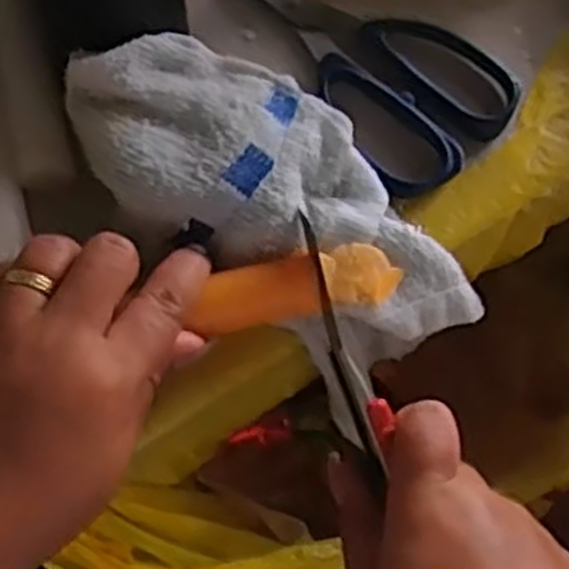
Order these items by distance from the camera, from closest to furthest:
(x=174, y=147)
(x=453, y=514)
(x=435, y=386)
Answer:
(x=453, y=514) < (x=174, y=147) < (x=435, y=386)

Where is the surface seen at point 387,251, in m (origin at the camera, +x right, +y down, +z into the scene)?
(0.040, -0.013, 0.349)

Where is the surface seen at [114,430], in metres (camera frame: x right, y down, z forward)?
(-0.053, 0.046, 0.282)

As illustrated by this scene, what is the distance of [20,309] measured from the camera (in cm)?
28.5

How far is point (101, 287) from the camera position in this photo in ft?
0.960

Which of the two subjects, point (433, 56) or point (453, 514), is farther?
point (433, 56)

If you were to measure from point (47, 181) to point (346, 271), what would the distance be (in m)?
0.125

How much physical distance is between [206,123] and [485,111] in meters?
0.125

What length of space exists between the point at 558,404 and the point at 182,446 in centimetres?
20.0

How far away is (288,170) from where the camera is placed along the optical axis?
0.339 metres

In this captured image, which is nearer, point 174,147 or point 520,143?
point 174,147

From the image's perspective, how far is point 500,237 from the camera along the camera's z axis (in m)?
0.378

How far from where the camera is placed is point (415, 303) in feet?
1.154

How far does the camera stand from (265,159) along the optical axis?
0.335 m

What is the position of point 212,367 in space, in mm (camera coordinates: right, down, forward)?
(-27, 31, 334)

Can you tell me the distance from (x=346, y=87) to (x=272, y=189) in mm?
83

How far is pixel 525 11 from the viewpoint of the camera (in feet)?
1.343

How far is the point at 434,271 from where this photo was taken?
355 mm

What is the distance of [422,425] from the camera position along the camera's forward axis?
315 millimetres

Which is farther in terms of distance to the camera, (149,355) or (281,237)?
(281,237)

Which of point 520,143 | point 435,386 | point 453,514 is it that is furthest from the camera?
point 435,386

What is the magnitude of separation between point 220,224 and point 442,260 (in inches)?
3.56

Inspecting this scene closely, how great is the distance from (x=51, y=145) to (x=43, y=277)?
0.082 meters
